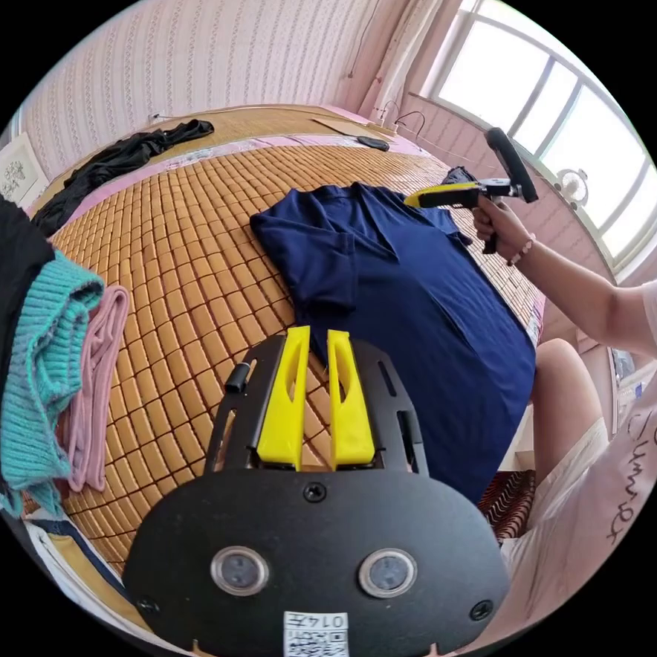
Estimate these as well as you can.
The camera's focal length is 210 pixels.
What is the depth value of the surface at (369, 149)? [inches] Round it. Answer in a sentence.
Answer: In this image, the depth of the surface at (369, 149) is roughly 28 inches.
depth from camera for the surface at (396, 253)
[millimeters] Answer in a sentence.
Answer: The surface at (396, 253) lies at roughly 373 millimeters from the camera.
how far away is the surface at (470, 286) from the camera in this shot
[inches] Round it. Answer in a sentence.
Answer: From the viewpoint of this photo, the surface at (470, 286) is 16 inches away.
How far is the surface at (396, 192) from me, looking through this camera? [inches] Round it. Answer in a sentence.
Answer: The distance between the lens and the surface at (396, 192) is 19 inches.
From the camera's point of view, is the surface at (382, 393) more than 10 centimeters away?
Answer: nope
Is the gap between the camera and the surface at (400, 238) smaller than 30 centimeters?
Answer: nope
